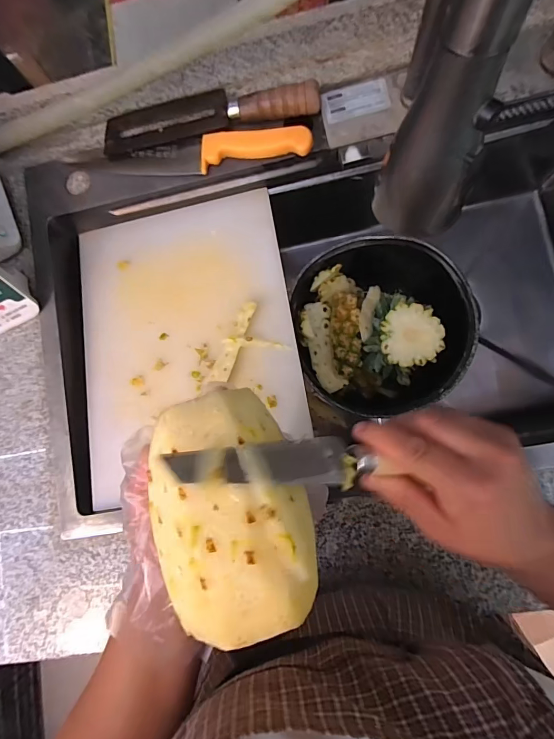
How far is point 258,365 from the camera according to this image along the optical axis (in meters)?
0.47

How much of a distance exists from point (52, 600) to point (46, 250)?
1.378 feet

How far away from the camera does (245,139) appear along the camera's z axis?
17.86 inches

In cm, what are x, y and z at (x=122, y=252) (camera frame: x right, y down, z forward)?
(-21.0, -15.9, 53.4)

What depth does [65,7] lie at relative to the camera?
4.100 feet

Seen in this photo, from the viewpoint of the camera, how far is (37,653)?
1.498ft

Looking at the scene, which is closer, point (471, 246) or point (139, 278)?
point (139, 278)

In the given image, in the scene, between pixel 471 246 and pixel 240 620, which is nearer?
pixel 240 620

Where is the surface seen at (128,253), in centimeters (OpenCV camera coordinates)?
(-20.2, -15.8, 53.4)

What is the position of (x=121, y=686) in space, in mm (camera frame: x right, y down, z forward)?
(-103, 209, 265)

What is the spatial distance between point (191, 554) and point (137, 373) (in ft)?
1.07

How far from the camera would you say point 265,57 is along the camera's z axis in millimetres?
454

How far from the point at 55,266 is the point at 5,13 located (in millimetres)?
1194

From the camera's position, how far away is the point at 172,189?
484 millimetres

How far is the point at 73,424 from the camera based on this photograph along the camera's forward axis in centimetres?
47.7

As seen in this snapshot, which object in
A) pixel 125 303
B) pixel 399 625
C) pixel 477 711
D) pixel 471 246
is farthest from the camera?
pixel 471 246

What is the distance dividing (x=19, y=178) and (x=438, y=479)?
601 mm

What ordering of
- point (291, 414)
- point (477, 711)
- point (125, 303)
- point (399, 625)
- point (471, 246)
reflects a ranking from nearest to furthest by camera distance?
point (477, 711)
point (399, 625)
point (291, 414)
point (125, 303)
point (471, 246)

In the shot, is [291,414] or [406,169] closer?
[406,169]

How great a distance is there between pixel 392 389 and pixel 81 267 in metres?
0.50

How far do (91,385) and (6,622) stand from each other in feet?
0.95

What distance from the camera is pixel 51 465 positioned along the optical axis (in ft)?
1.55

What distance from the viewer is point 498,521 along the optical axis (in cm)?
22.3
